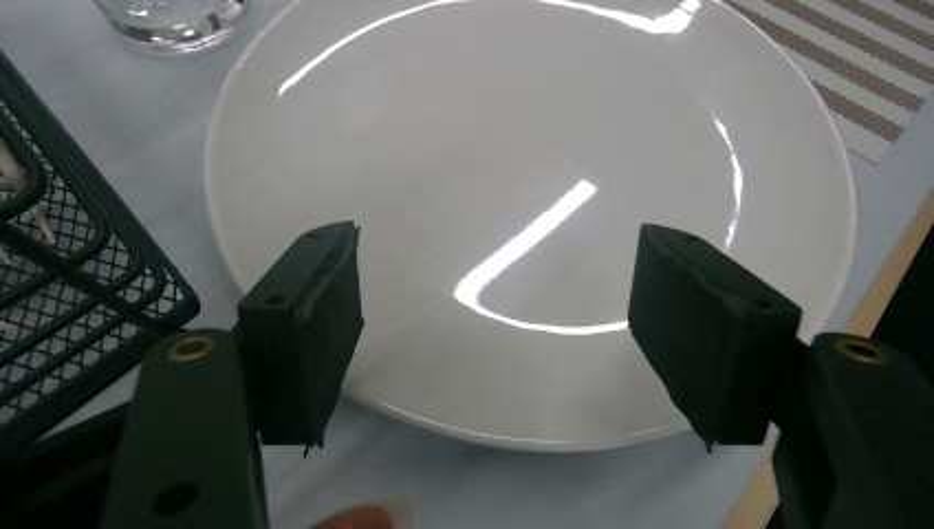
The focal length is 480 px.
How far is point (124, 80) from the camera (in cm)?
18.8
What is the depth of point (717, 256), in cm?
8.9
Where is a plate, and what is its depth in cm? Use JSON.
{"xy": [529, 142], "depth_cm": 17.5}
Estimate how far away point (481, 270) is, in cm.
15.1
